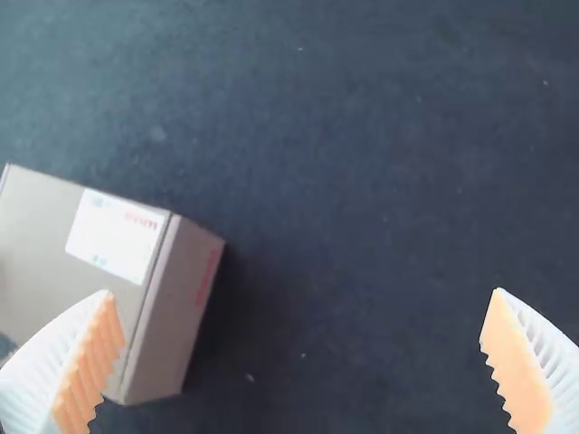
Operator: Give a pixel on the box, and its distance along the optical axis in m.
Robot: (99, 280), 0.294 meters
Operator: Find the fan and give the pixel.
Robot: There isn't a fan in this view.
